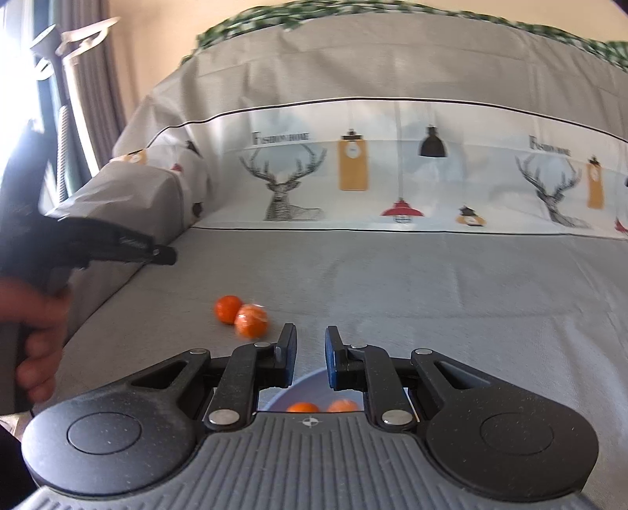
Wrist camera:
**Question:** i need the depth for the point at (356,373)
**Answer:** 3.6 inches

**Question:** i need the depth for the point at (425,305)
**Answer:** 14.0 inches

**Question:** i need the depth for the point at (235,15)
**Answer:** 23.5 inches

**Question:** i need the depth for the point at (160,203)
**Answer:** 18.8 inches

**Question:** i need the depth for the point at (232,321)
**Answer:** 14.1 inches

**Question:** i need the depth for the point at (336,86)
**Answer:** 20.9 inches

